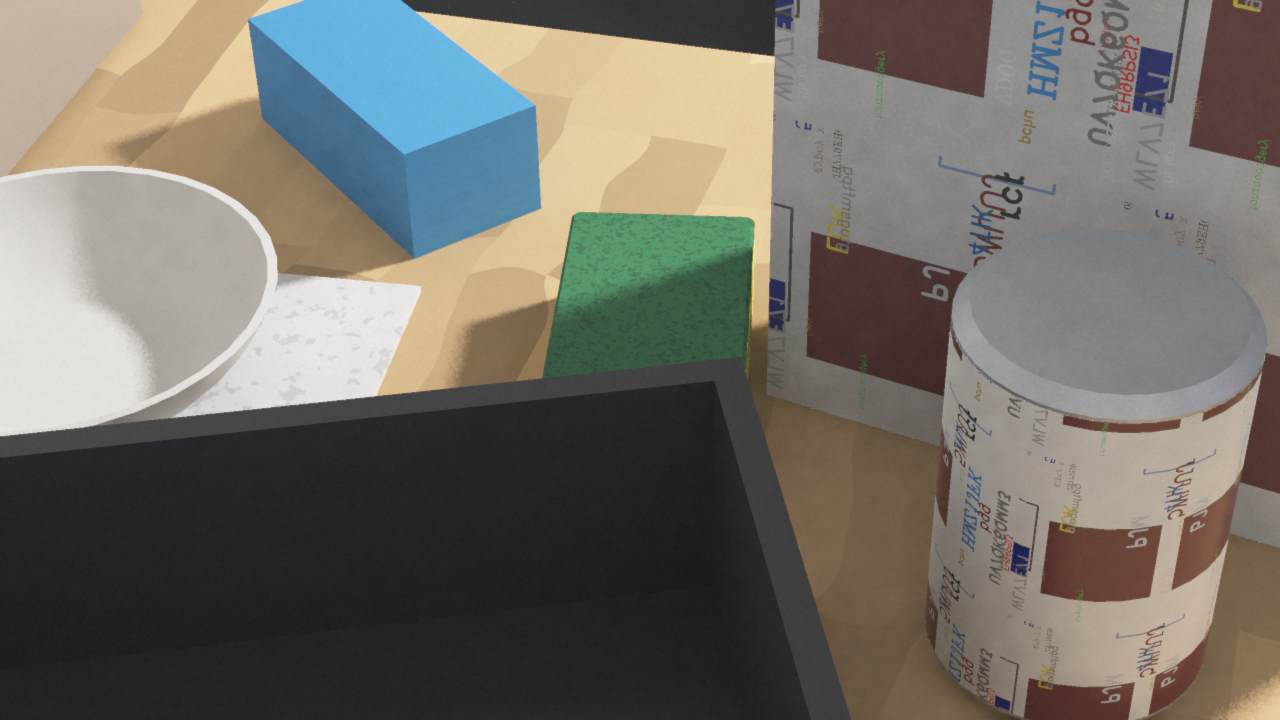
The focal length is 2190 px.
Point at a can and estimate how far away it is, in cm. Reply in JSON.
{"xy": [1088, 472], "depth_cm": 50.3}
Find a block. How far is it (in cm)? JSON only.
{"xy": [398, 118], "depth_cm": 72.1}
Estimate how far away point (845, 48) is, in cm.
58.3
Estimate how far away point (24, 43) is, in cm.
77.0
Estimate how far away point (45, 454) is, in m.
0.538
